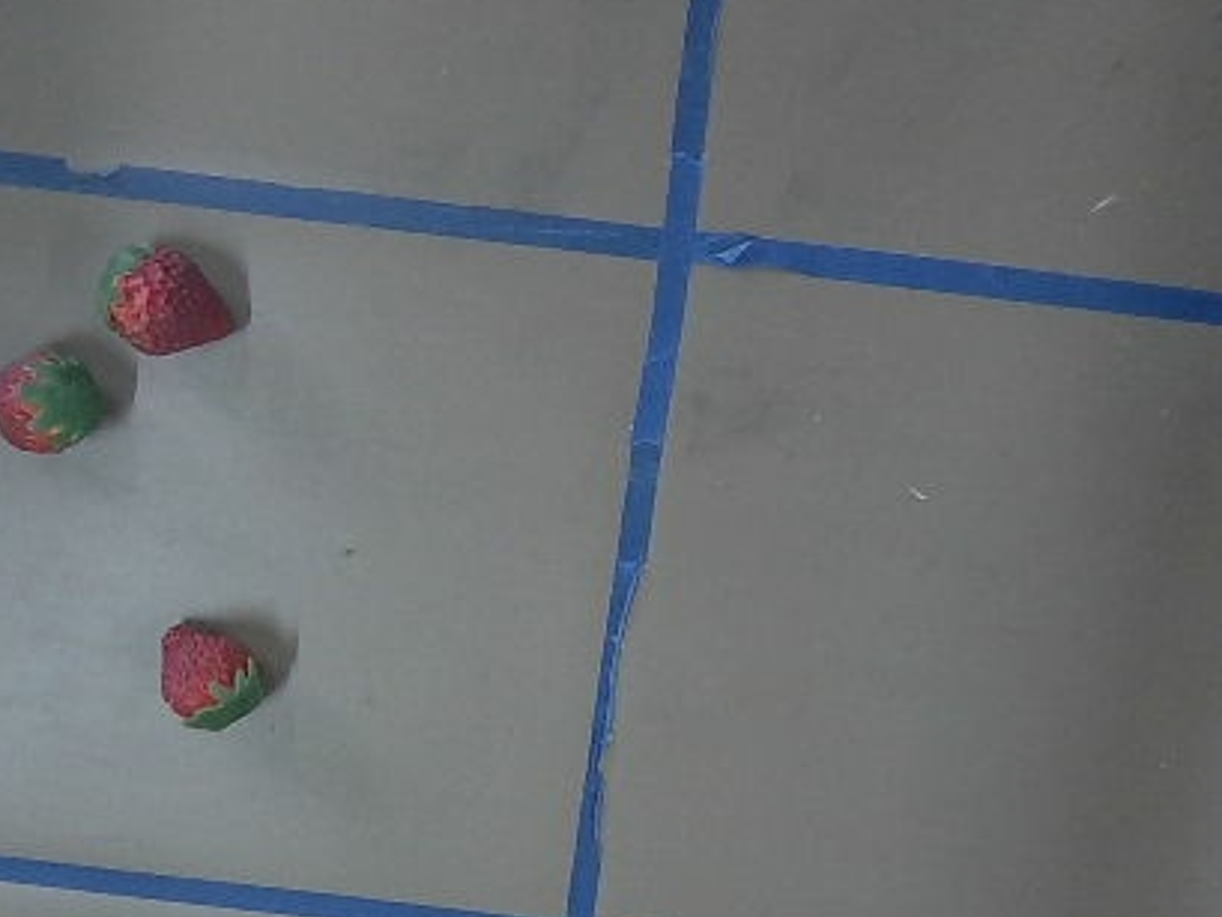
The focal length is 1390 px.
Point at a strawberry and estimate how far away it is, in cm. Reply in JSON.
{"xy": [162, 303], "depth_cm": 40.9}
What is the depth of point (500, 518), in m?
0.450
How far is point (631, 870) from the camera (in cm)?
48.0
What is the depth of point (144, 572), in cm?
45.9
